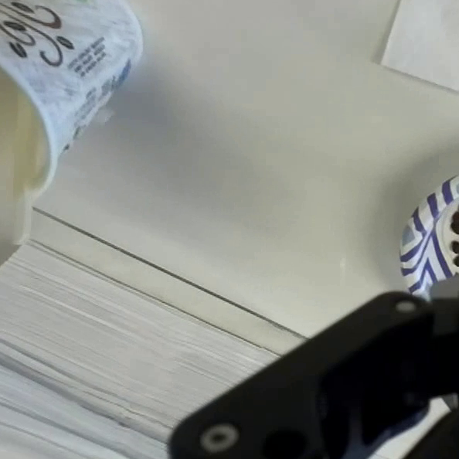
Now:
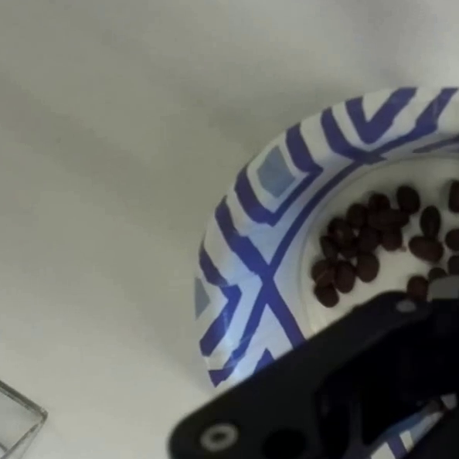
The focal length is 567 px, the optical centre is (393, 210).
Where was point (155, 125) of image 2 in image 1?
[403, 221]
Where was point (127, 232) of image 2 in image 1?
[383, 266]
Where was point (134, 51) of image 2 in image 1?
[394, 191]
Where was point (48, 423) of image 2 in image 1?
hidden
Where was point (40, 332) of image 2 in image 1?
[329, 313]
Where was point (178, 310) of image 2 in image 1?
hidden
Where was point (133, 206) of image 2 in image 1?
[387, 255]
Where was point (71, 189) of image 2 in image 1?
[354, 250]
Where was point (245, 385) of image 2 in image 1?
on the gripper
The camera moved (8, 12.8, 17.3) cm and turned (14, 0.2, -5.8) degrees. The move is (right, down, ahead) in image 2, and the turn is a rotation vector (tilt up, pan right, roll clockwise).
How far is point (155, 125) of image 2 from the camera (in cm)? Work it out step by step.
In image 1: (403, 221)
Lens distortion: small
With the camera's turn undone = (403, 221) rotated by (-14, -0.2, 5.8) degrees = (393, 364)
Parallax in y = 364 - 125 = 239 px
Pixels from centre = 364 - 210 = 154 px
Depth = (focal length * move down - pixels from centre * move ahead) / parallax = (567 * 12.8 - 154 * 17.3) / 239 = (7257.6 - 2664.2) / 239 = 4593.4 / 239 = 19.2 cm
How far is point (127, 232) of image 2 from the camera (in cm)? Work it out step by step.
In image 1: (383, 266)
Lens distortion: small
With the camera's turn undone = (383, 266) rotated by (-14, -0.2, 5.8) degrees = (367, 411)
Parallax in x = 367 - 127 = 240 px
Pixels from centre = 367 - 393 = -26 px
Depth = (focal length * move right - pixels from centre * move ahead) / parallax = (567 * 8 - (-26) * 17.3) / 240 = (4536 - (-449.8)) / 240 = 4985.8 / 240 = 20.8 cm
